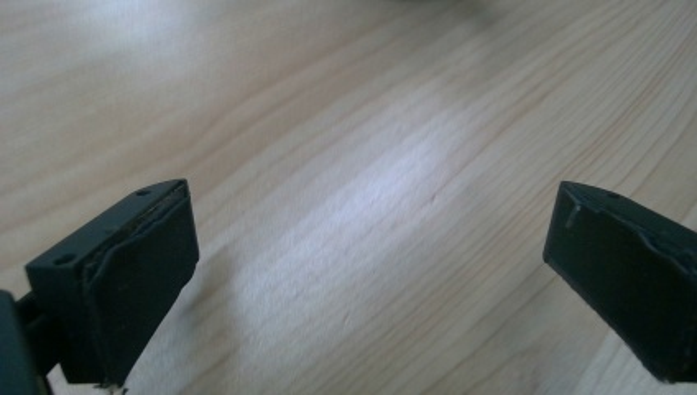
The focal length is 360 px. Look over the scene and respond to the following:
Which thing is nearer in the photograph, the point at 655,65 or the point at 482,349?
the point at 482,349

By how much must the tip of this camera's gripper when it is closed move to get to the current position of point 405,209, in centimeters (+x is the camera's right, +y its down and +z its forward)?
(1.0, 0.2, 1.2)

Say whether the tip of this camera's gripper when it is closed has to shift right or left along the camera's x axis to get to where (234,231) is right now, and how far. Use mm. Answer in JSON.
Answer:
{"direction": "left", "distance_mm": 47}

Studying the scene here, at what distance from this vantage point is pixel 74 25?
15.0cm

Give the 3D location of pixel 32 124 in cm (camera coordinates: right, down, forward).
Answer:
(-11.4, -2.6, 12.7)

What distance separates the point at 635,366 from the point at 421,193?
8.2 centimetres

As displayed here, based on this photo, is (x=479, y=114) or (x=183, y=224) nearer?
(x=183, y=224)

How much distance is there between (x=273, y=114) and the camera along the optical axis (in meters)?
0.14

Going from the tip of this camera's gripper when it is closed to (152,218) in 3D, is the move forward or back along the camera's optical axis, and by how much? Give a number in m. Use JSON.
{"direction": "back", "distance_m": 0.038}

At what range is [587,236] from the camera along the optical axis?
78 mm

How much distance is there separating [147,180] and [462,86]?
0.13 m

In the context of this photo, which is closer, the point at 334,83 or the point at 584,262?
the point at 584,262

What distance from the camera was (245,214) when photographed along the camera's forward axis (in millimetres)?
118

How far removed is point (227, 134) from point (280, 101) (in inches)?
0.97

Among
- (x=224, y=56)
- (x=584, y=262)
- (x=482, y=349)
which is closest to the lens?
(x=584, y=262)

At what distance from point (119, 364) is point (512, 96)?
15.9 centimetres

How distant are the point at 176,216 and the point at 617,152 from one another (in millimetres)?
160

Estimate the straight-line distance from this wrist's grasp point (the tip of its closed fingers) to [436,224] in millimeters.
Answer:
24

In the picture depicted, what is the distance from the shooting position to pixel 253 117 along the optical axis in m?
0.14

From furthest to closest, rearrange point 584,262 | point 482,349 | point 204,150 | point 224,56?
1. point 224,56
2. point 204,150
3. point 482,349
4. point 584,262

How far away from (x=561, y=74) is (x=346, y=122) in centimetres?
10.3

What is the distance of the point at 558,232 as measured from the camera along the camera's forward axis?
3.41 inches

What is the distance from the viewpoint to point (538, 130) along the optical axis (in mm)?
144

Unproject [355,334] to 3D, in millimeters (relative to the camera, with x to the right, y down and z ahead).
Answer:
(2, 40, 104)

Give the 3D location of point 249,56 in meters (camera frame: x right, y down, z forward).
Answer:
(-0.042, -0.059, 0.150)

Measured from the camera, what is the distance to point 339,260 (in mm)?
114

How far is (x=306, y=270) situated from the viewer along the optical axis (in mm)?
111
